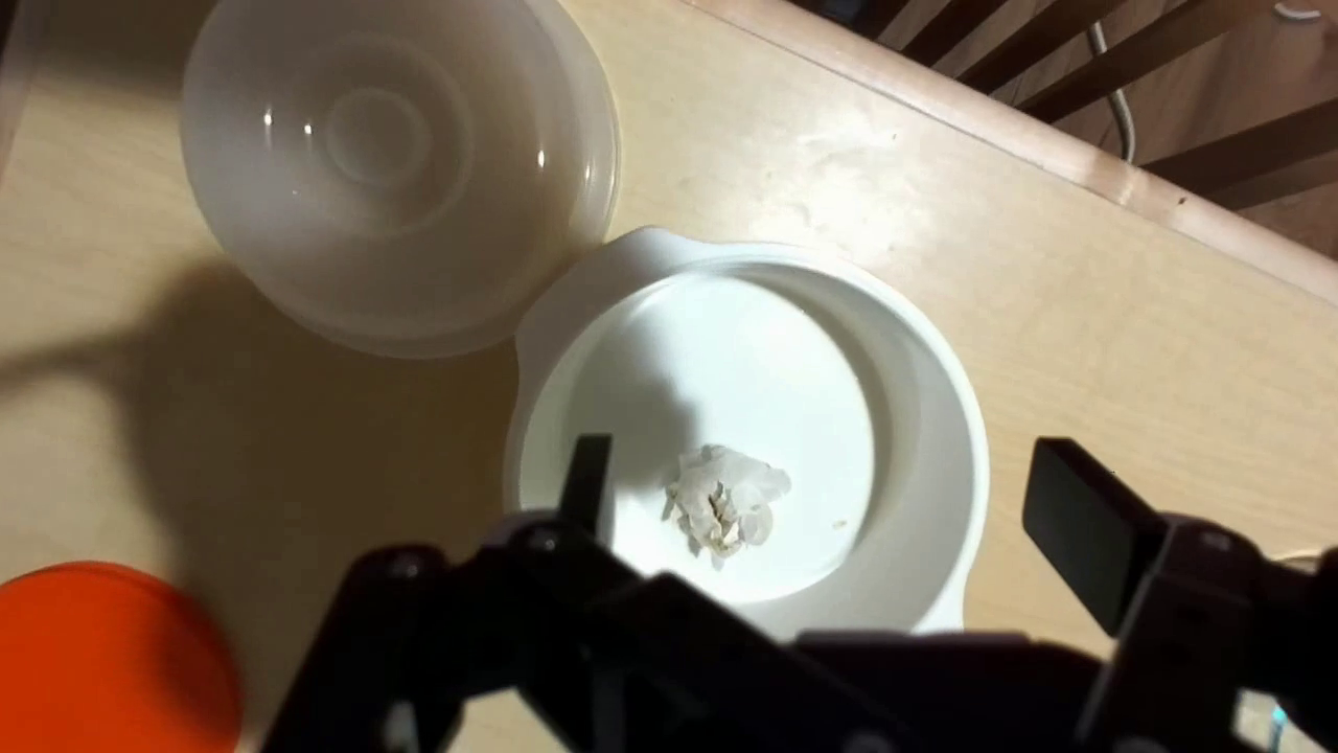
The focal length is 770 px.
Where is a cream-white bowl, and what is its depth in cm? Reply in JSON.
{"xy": [920, 565], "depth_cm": 36.9}
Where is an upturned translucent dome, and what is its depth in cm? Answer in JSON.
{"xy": [397, 177], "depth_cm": 33.6}
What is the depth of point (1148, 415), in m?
0.423
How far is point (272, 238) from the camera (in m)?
0.334
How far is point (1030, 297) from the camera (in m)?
0.410
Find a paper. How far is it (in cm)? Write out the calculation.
Position in the image: (727, 498)
Endpoints: (670, 481), (772, 529)
Span in pixels = √((772 − 670)² + (529 − 481)²) = 113 px
Physical span ≈ 6.1 cm
Distance = focal length × physical span / span in pixels = 770 × 6.1 / 113 = 41.6 cm
